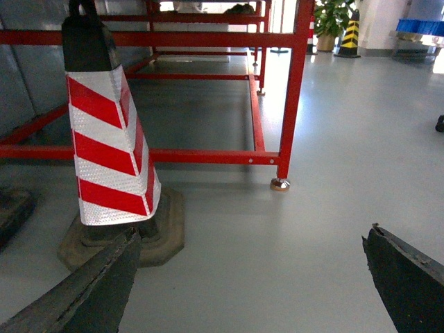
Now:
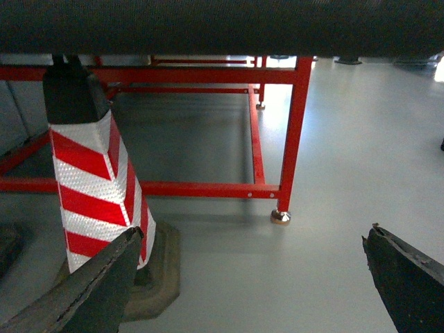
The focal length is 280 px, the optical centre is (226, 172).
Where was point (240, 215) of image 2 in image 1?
[241, 183]
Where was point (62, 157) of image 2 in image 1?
[77, 104]
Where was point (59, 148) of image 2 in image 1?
[75, 96]
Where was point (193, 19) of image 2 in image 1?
out of view
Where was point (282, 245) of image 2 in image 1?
[282, 208]
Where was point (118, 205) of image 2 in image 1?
[128, 154]
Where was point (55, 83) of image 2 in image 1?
[73, 32]
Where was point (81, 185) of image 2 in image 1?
[94, 133]
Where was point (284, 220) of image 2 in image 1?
[283, 187]
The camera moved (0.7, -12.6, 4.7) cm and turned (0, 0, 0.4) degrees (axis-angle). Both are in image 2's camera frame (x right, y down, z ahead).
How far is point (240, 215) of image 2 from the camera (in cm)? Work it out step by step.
Same point in image 1: (241, 183)
Lens distortion: small
With the camera's turn undone = (241, 183) rotated by (0, 0, -0.4) degrees = (241, 183)
Shift in y = 183 - 215 = -32 px
Pixels from centre = 183 - 172 = 11 px
Depth = (focal length * move down - pixels from centre * move ahead) / shift = (280 * (-12.6) - 11 * 4.7) / (-32) = (-3528 - 51.7) / (-32) = -3579.7 / (-32) = 111.9 cm
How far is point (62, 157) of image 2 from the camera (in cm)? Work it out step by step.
Same point in image 1: (77, 104)
Lens distortion: small
With the camera's turn undone = (77, 104) rotated by (0, 0, -0.4) degrees = (77, 105)
Shift in y = 105 - 157 = -52 px
Pixels from centre = 105 - 172 = -67 px
Depth = (focal length * move down - pixels from centre * move ahead) / shift = (280 * (-12.6) - (-67) * 4.7) / (-52) = (-3528 - (-314.9)) / (-52) = -3213.1 / (-52) = 61.8 cm
